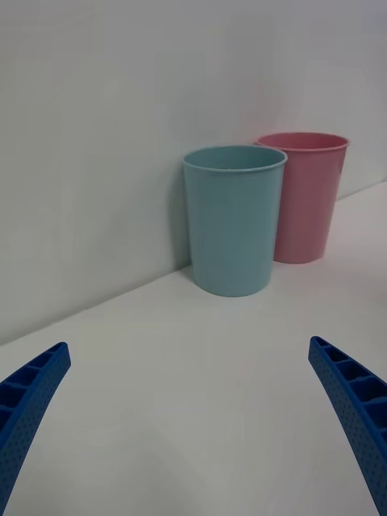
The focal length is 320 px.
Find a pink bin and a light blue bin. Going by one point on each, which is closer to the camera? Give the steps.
Pink bin: pixel (306, 197), depth ≈ 55.7 cm
Light blue bin: pixel (233, 220), depth ≈ 47.9 cm
Comparison: 47.9 < 55.7
Closer: light blue bin
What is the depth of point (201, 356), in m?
0.444
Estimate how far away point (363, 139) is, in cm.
83.2
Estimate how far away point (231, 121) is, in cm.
57.1
